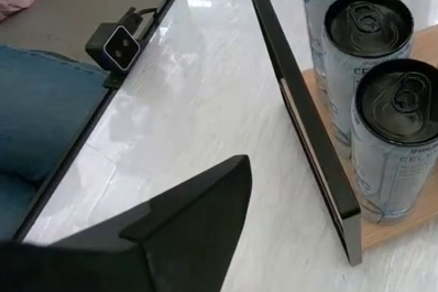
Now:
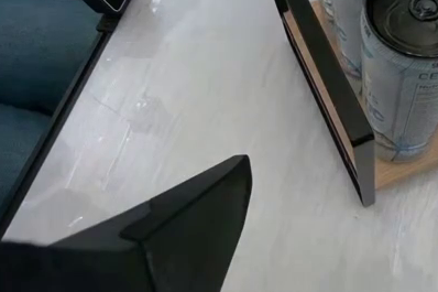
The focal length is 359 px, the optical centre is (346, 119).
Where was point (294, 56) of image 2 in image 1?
[289, 118]
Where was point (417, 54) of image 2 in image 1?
[398, 142]
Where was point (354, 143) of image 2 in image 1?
[342, 215]
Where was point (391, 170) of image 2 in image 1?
[376, 231]
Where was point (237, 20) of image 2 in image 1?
[236, 81]
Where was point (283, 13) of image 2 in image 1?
[280, 79]
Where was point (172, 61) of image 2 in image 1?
[173, 118]
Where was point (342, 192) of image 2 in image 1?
[331, 250]
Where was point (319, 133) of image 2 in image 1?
[310, 192]
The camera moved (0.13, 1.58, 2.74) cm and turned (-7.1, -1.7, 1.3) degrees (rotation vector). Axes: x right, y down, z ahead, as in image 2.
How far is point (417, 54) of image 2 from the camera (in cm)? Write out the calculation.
Same point in image 1: (398, 142)
Lens distortion: small
Without the rotation = (398, 142) rotated by (7.1, 1.7, -1.3) degrees = (409, 96)
Disparity in y = 96 - 54 = 42 px
Pixels from centre = 96 - 119 = -23 px
Depth = (focal length * move down - pixels from centre * move ahead) / disparity = (359 * 1.58 - (-23) * 2.74) / 42 = (567.22 - (-63.02)) / 42 = 630.24 / 42 = 15.0 cm
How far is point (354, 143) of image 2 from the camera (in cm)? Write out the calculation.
Same point in image 1: (342, 215)
Lens distortion: small
Without the rotation = (342, 215) rotated by (7.1, 1.7, -1.3) degrees = (354, 169)
Disparity in y = 169 - 143 = 26 px
Pixels from centre = 169 - 119 = 50 px
Depth = (focal length * move down - pixels from centre * move ahead) / disparity = (359 * 1.58 - 50 * 2.74) / 26 = (567.22 - 137) / 26 = 430.22 / 26 = 16.5 cm
